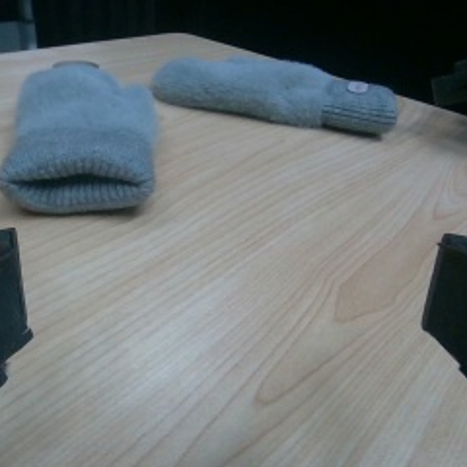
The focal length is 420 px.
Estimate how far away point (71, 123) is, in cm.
25.3
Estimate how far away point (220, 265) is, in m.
0.212
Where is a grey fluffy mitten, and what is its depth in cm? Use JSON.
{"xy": [277, 92], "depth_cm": 36.8}
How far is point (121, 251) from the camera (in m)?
0.214
